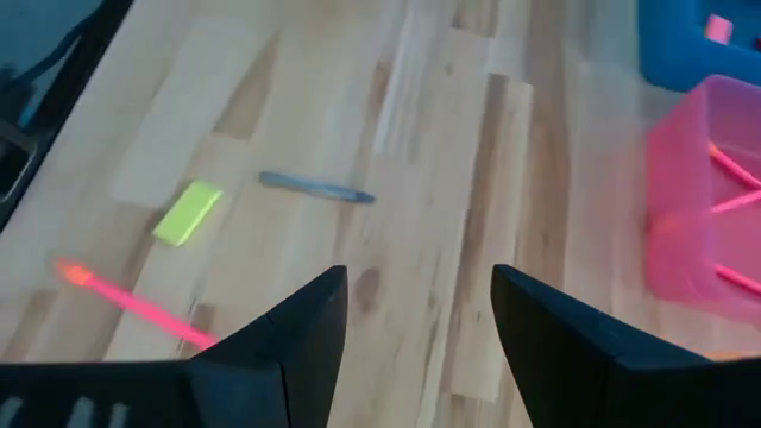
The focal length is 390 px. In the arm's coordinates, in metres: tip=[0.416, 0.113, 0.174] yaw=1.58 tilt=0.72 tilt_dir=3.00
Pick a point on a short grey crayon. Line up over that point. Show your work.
Short grey crayon: pixel (316, 188)
Spot straight below the gripper: (369, 325)
Offset right in the picture ≈ -0.044 m
Offset up in the picture ≈ 0.101 m
Picture right, in the arm's axes = (cos(yaw), sin(yaw)) = (cos(1.58), sin(1.58)) = (-0.009, 1.000)
Picture up, in the arm's axes = (-sin(yaw), cos(yaw)) = (-1.000, -0.009)
Move = offset right × picture right + offset up × picture up = -0.044 × (-0.009, 1.000) + 0.101 × (-1.000, -0.009) = (-0.101, -0.045) m
Target = tip + move = (0.416, 0.113) + (-0.101, -0.045) = (0.315, 0.068) m
Distance to move = √((-0.101)² + (-0.045)²) = 0.111 m
Already lined up (within 0.02 m)? 0.111 ≥ 0.02, so no
